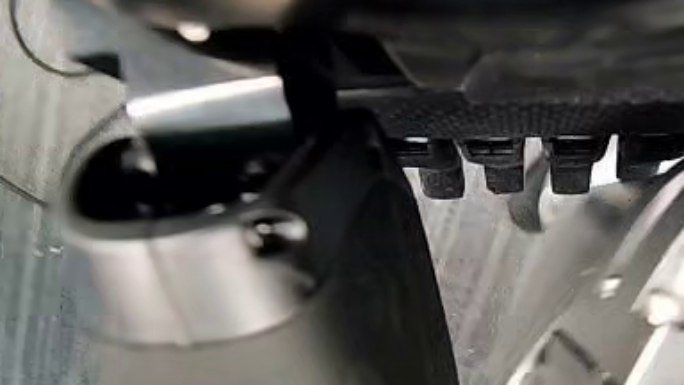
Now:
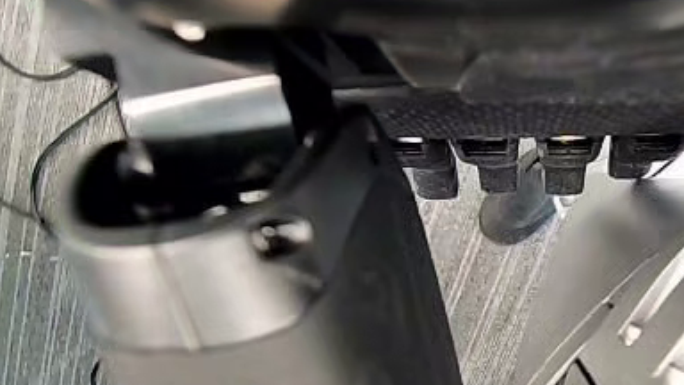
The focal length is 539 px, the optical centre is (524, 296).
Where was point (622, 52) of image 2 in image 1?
on the gripper
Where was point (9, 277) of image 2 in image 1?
[39, 274]
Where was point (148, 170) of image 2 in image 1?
on the gripper
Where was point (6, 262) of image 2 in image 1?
[36, 260]
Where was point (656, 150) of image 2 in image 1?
on the gripper
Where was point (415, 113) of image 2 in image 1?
on the gripper
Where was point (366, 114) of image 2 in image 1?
on the gripper
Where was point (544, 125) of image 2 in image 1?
on the gripper
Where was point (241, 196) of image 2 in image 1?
on the gripper
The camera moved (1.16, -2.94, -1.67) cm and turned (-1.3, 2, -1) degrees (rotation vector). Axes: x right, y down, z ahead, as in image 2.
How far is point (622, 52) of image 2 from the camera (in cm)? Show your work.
In image 1: it moves with the camera, so can't triangulate
Estimated depth: about 5.0 cm
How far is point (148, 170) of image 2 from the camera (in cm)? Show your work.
In image 1: it moves with the camera, so can't triangulate
Estimated depth: about 4.8 cm
